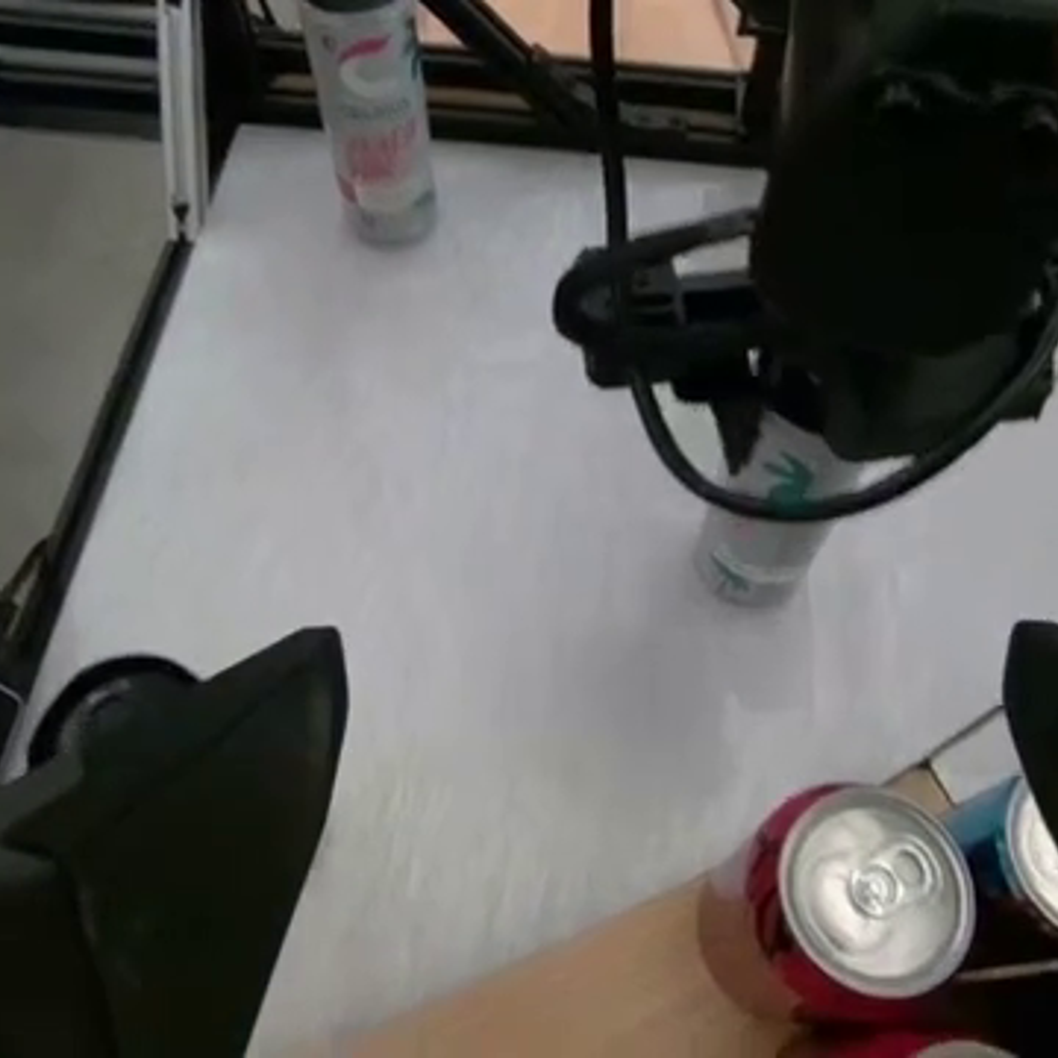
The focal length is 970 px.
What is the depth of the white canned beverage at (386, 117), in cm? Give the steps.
Actual size ~ 5.3 cm
Edges: (324, 126), (423, 112)
Size in pixels = sqrt((423 - 324)**2 + (126 - 112)**2) = 100 px
Distance from the camera = focal length * actual size / size in pixels = 970 * 5.3 / 100 = 51.4 cm
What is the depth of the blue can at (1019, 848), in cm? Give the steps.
Actual size ~ 4.7 cm
Edges: (1008, 781), (1038, 958)
Size in pixels = sqrt((1038 - 1008)**2 + (958 - 781)**2) = 180 px
Distance from the camera = focal length * actual size / size in pixels = 970 * 4.7 / 180 = 25.3 cm
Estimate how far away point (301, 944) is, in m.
0.403
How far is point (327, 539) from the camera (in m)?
0.493
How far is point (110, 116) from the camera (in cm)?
64.9
